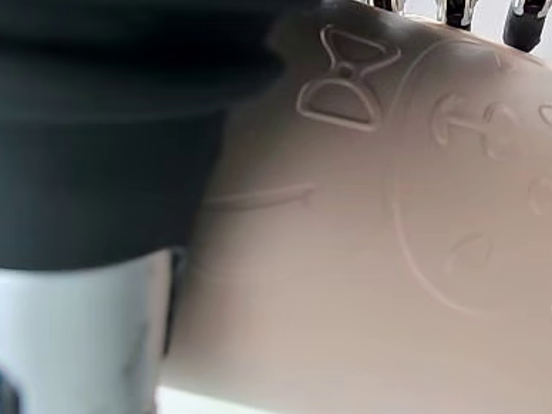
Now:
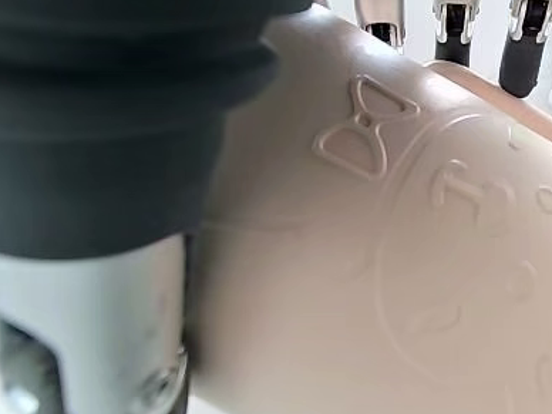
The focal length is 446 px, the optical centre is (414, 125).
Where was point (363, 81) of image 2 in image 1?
moved
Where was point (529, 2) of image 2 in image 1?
on the gripper
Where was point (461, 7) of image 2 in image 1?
on the gripper
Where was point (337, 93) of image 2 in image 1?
moved
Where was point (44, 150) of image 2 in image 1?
on the gripper
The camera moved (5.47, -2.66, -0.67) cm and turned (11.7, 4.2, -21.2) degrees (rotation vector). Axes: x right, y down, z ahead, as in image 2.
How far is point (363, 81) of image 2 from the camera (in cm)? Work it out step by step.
Match in image 1: it moved, so can't triangulate
Estimated depth ~ 9.5 cm
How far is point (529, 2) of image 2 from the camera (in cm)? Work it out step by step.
Match in image 1: it moves with the camera, so can't triangulate
Estimated depth ~ 15.0 cm
